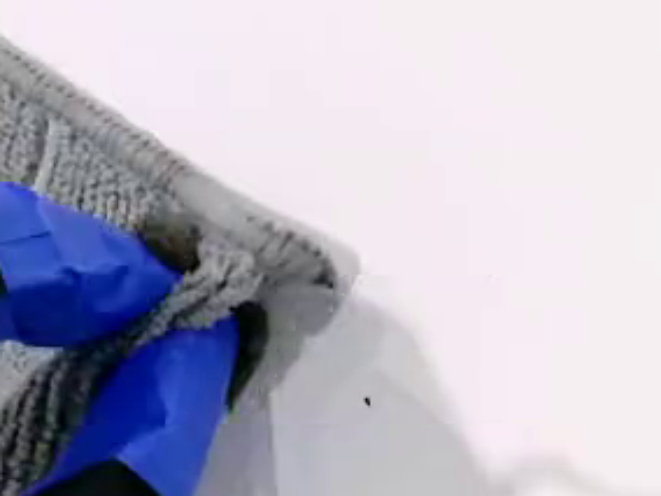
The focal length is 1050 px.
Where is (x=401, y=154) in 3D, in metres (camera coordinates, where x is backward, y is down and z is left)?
(-0.147, -0.013, -0.010)

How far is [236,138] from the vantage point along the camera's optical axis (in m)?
0.155

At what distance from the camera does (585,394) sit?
0.459 ft

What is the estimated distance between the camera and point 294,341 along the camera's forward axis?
15.3cm

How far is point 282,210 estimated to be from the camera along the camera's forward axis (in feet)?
0.502

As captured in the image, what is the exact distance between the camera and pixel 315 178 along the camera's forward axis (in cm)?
15.1

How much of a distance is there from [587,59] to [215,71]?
0.178 ft

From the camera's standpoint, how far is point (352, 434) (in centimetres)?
15.0

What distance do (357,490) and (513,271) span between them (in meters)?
0.038

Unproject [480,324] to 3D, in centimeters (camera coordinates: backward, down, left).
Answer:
(-14.4, 1.0, -2.0)

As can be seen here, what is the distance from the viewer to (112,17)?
16.2 centimetres

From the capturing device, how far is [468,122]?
0.473ft

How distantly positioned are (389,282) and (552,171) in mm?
27

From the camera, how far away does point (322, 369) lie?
15.2 cm

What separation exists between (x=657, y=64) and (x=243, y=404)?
75 mm

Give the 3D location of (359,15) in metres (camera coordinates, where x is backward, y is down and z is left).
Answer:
(-0.149, -0.033, -0.004)

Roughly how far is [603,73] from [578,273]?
0.087 feet
